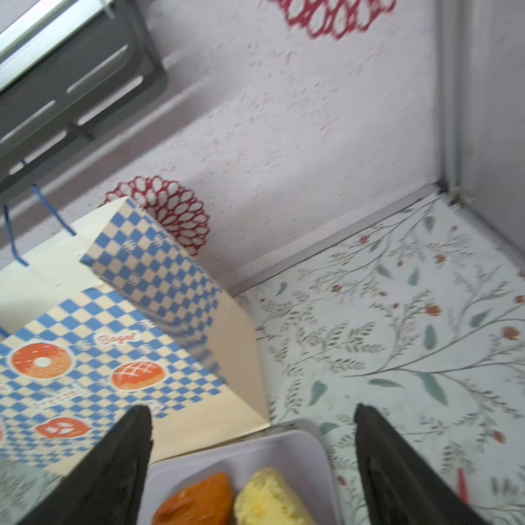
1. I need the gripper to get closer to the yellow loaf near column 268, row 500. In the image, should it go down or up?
Down.
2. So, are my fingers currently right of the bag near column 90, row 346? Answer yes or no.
Yes.
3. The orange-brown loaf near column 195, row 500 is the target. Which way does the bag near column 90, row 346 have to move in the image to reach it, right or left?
Right.
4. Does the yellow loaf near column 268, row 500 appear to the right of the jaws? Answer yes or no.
Yes.
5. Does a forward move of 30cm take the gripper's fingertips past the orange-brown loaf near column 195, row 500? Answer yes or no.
Yes.
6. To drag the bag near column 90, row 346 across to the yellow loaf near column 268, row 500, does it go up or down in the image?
Down.
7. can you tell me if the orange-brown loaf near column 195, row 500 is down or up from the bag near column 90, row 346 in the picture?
Down.
